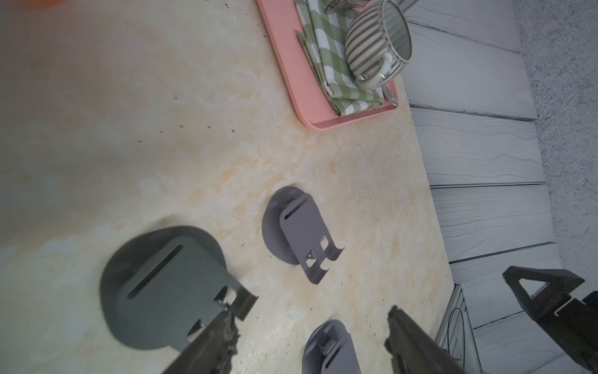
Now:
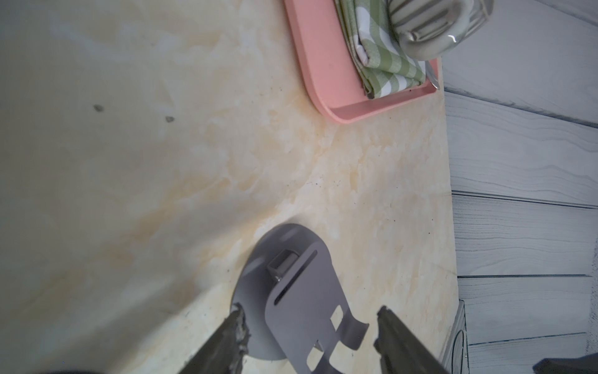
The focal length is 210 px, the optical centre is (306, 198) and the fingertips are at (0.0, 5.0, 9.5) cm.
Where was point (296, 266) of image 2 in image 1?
[295, 203]
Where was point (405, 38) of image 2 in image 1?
[358, 78]
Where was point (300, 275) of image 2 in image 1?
[298, 209]
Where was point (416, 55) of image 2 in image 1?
[365, 87]
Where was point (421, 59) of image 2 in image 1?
[372, 88]
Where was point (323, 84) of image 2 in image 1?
[306, 109]
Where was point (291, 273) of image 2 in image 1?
[292, 206]
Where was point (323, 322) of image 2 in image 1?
[315, 243]
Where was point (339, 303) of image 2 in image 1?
[325, 234]
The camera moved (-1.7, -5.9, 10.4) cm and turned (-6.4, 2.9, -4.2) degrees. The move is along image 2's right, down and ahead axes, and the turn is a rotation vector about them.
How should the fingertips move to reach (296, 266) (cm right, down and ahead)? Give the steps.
Match in image 1: (295, 203)
Lens distortion: small
Corrected for the turn = (295, 203) rotated by (6.4, -2.9, 4.2) degrees = (285, 178)
Disparity in y = 178 - 266 = -88 px
Pixels from centre = 178 - 198 = -20 px
Depth = (focal length * move down - pixels from centre * move ahead) / disparity = (210 * (-5.9) - (-20) * 10.4) / (-88) = (-1239 - (-208)) / (-88) = -1031 / (-88) = 11.7 cm
Right of the camera: about -0.5 cm
Down from the camera: about 3.6 cm
From the fingertips = (right, down, depth) - fingertips = (-0.5, 3.6, 11.7) - (0.0, 5.0, 9.5) = (-0.5, -1.4, 2.2) cm
Would closing now pinch that exact spot? no
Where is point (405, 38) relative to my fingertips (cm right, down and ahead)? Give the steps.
Match in image 1: (358, 78)
Lens distortion: small
Corrected for the turn = (358, 78) rotated by (6.4, -2.9, 4.2) degrees = (360, 51)
Disparity in x = 360 - 405 = -45 px
Pixels from centre = 360 - 306 = 54 px
Depth = (focal length * move right - pixels from centre * move ahead) / disparity = (210 * (-1.7) - 54 * 10.4) / (-45) = (-357 - 561.6) / (-45) = -918.6 / (-45) = 20.4 cm
Right of the camera: about 9.6 cm
Down from the camera: about -14.6 cm
From the fingertips = (right, down, depth) - fingertips = (9.6, -14.6, 20.4) - (0.0, 5.0, 9.5) = (9.6, -19.6, 10.9) cm
Would closing now pinch that exact spot? no
